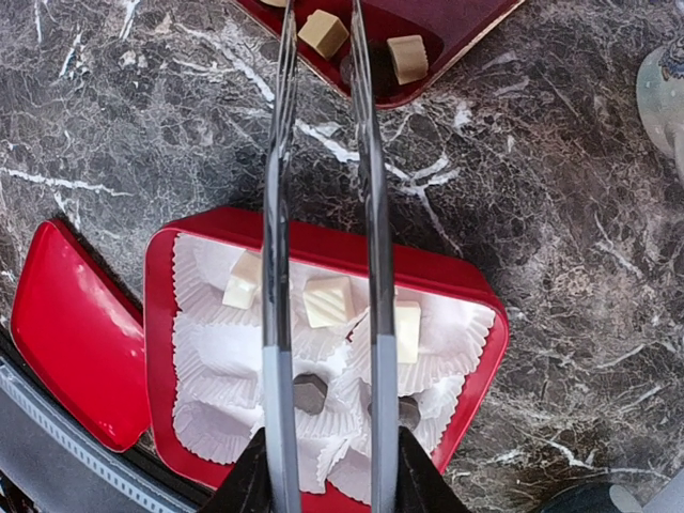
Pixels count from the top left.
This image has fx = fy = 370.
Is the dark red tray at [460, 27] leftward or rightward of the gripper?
From what I can see, right.
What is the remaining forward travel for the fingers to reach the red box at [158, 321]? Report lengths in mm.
Something like 99 mm.
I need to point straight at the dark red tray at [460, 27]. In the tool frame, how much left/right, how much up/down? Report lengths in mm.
Go 69 mm to the right and 130 mm up.
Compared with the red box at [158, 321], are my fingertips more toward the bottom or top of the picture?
The fingertips are closer to the bottom edge than the red box at [158, 321].
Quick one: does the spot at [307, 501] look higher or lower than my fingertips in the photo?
The spot at [307, 501] is lower in the photo.
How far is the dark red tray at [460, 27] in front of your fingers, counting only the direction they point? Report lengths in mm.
About 141 mm, forward only.
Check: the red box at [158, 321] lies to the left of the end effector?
yes
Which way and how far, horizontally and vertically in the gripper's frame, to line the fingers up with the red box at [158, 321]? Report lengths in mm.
To center the red box at [158, 321] on the tool axis, the gripper moves 103 mm to the left and 32 mm down.
